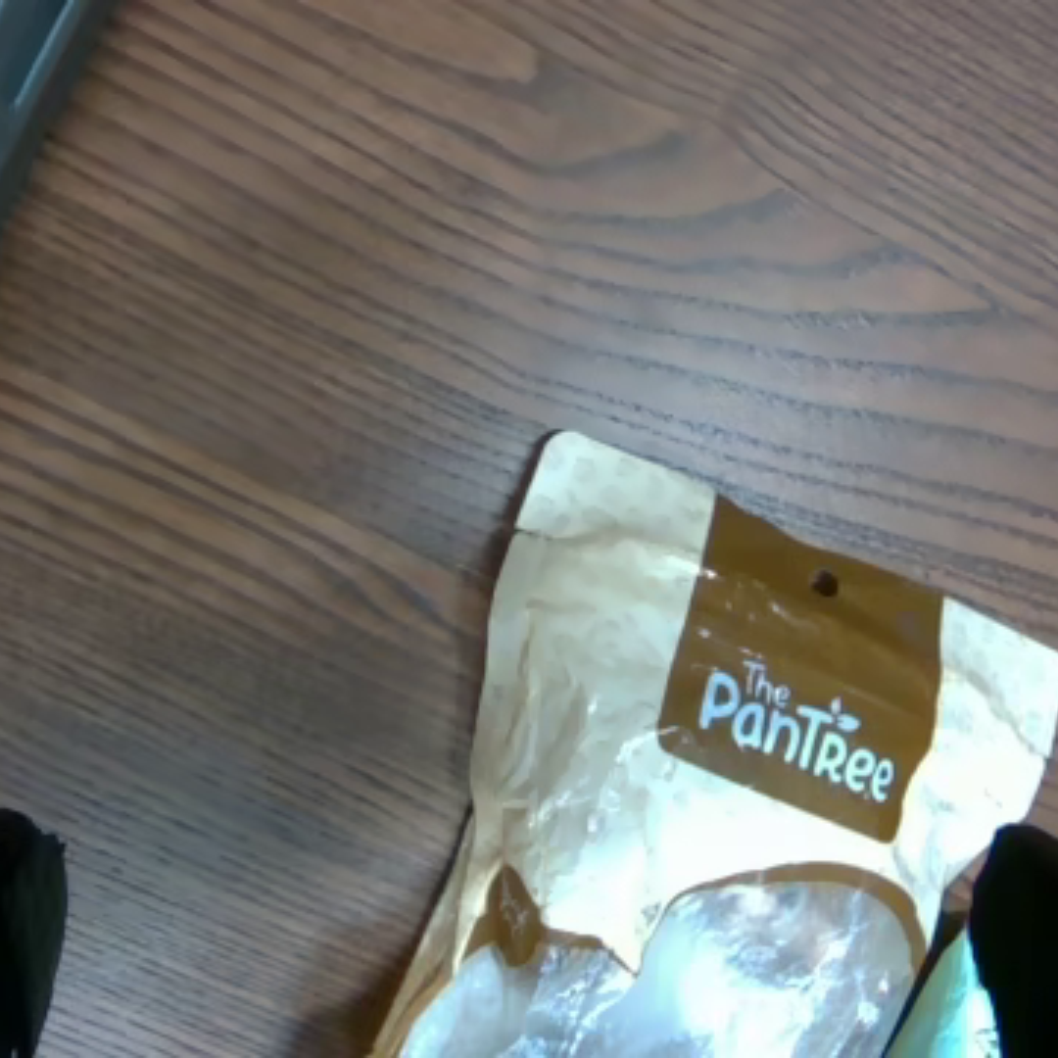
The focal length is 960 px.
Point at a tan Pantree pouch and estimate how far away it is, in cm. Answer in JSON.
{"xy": [768, 721], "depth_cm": 21.4}
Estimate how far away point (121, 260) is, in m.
0.223
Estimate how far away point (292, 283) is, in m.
0.227
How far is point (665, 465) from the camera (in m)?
0.239
